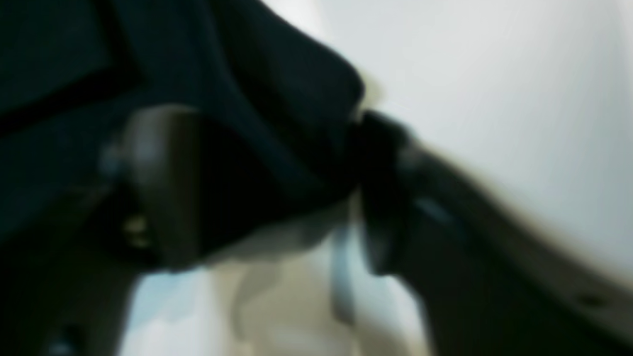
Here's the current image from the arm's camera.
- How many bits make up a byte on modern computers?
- Eight bits
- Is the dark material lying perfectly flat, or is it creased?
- Creased or folded
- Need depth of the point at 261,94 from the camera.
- Roughly 112 mm.
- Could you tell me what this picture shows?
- A blurry close-up shows dark gripper fingers at a piece of dark, cloth-like material above a pale, shiny surface.
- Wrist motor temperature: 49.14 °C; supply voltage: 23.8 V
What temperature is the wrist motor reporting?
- 49.14 °C
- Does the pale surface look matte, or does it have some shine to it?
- It looks smooth and somewhat shiny, with soft reflections.
